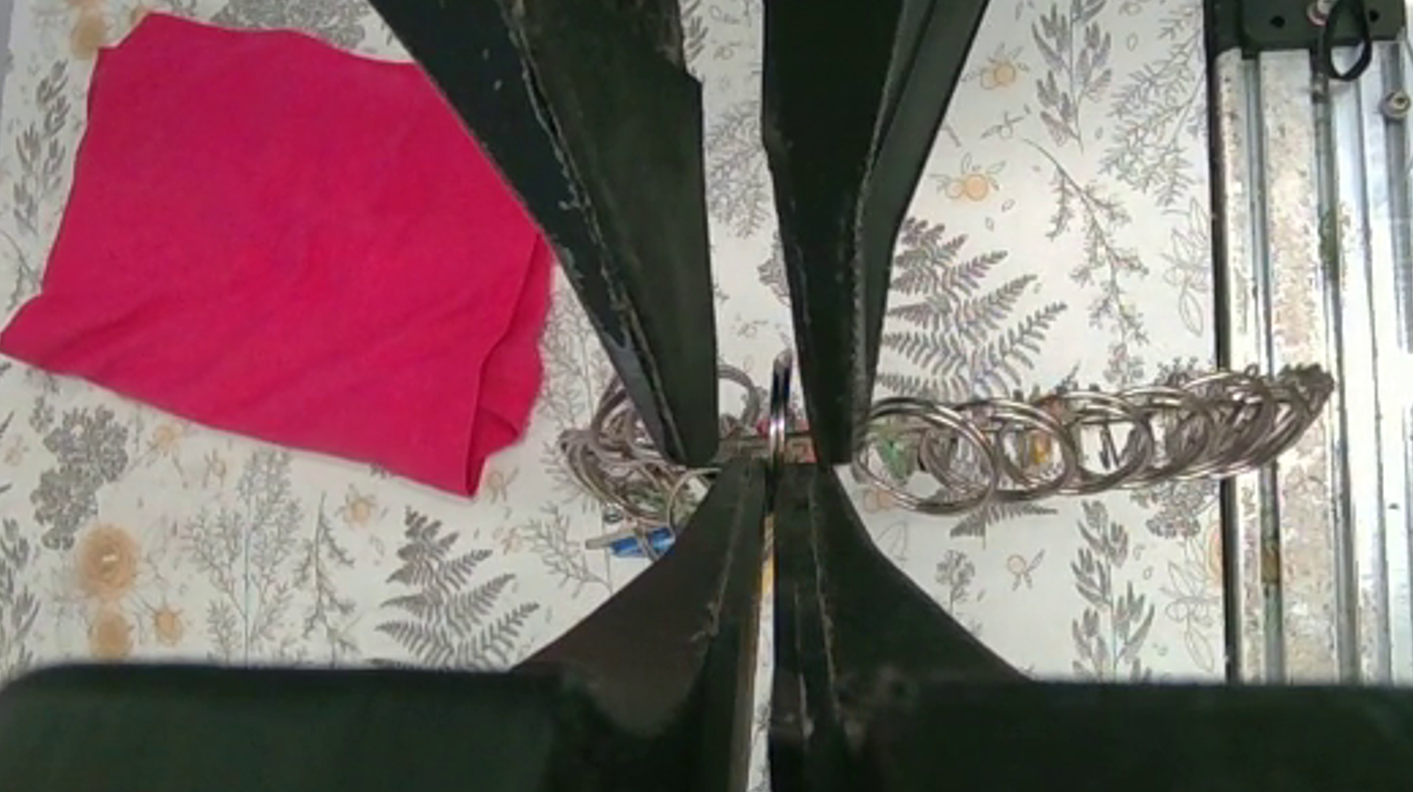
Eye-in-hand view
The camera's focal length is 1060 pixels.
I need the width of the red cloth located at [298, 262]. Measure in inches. Looks like 8.4 inches.
